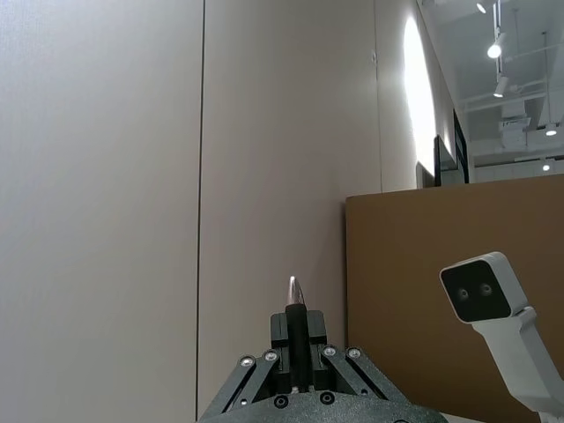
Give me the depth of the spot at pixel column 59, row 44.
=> 392 mm.
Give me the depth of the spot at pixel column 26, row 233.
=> 353 mm.
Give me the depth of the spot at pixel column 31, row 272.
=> 354 mm.
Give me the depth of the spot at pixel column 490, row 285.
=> 232 mm.
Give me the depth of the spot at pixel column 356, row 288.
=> 977 mm.
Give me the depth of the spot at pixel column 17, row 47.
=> 357 mm.
